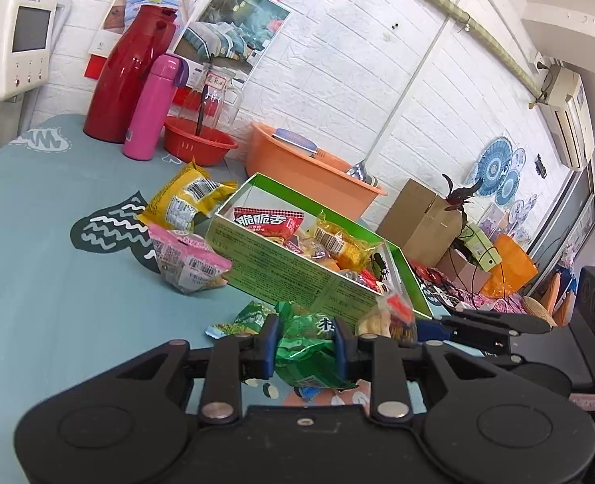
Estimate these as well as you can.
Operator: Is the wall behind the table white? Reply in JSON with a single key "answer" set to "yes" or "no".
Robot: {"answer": "yes"}
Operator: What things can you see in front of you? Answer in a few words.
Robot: Snack packets, a box, flasks, tubs, wall plates
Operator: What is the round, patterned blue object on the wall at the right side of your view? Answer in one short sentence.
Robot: It is a decorative blue plate.
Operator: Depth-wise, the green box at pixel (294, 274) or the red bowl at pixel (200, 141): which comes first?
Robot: the green box
